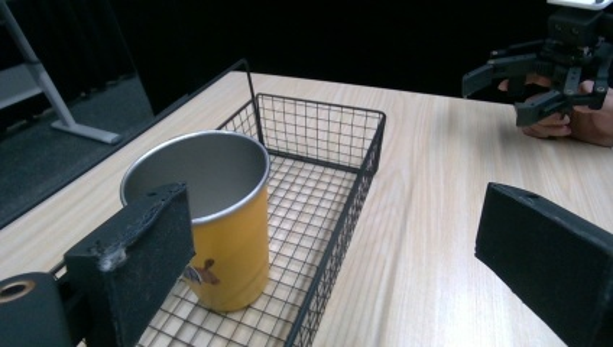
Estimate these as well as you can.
Question: Give the 3D distance separating point (87, 29) and point (216, 125). A rough figure will do. Tell me briefly.
Answer: Around 220 cm, point to point.

Question: From the camera, how far is point (156, 320)? A rough figure will do. Tell me briefly.
Answer: Approximately 23 cm.

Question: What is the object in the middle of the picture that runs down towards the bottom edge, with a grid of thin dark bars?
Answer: It is a black wire basket.

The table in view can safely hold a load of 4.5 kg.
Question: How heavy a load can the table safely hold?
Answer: The table can safely hold a load of 4.5 kg.

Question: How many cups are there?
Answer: Just one.

Question: Is the cup @ (217, 217) set back farther from the camera than point (87, 29)? Reply YES or NO.
Answer: NO

Question: Is the distance from the camera to point (143, 38) smaller than the distance from the camera to point (308, 250)? Reply YES or NO.
Answer: NO

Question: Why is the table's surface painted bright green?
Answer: The table's surface isn't green; it is a pale wood colour.

